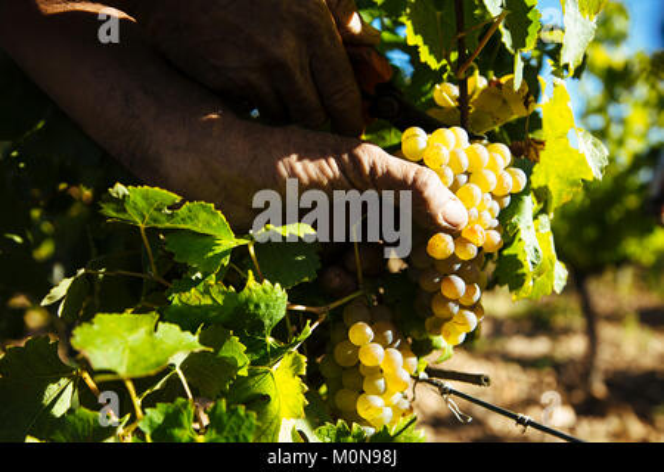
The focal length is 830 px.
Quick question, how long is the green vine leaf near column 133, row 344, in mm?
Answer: About 83 millimetres
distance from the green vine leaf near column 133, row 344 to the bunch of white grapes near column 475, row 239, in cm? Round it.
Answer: About 29 centimetres
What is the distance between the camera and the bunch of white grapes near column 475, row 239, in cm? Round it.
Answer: About 66 centimetres
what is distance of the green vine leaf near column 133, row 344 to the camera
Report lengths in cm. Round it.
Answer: About 50 centimetres
